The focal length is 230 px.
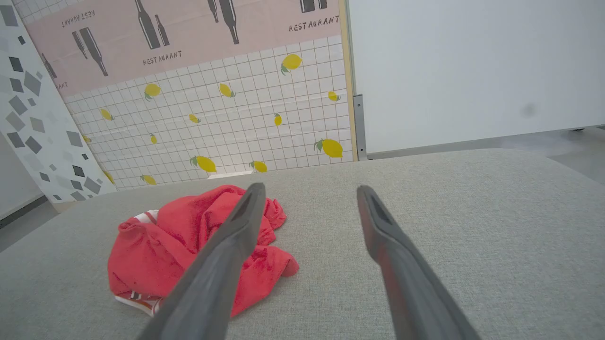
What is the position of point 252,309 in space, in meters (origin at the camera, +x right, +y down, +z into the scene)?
(-0.049, 0.136, 0.223)

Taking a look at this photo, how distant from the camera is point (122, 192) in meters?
0.55

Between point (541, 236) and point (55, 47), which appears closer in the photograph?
point (541, 236)

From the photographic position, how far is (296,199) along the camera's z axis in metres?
0.38

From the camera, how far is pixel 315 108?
913 mm

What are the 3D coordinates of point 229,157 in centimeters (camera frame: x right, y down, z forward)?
(-33.2, -5.1, 104.5)

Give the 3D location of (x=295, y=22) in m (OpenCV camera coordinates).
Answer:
(-0.030, -0.496, 0.791)

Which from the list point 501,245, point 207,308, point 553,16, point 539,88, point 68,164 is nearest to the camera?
point 207,308

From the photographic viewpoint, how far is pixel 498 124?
3.429 ft

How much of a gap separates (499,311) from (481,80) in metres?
1.10

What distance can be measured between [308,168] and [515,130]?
3.693 feet

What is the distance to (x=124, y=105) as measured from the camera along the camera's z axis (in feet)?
3.21

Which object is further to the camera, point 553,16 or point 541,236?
point 553,16

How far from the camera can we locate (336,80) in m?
0.86

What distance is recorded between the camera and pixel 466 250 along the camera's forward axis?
241 mm

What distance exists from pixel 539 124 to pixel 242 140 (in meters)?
1.33

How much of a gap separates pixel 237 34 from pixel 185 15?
0.19 m

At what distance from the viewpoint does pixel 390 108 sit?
3.485 feet

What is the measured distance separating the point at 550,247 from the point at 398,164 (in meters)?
0.23

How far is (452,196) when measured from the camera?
319mm

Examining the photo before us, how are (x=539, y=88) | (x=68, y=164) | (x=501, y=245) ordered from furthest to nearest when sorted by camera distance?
(x=68, y=164) > (x=539, y=88) > (x=501, y=245)

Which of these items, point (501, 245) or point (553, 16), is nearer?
point (501, 245)

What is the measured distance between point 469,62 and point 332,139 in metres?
0.65
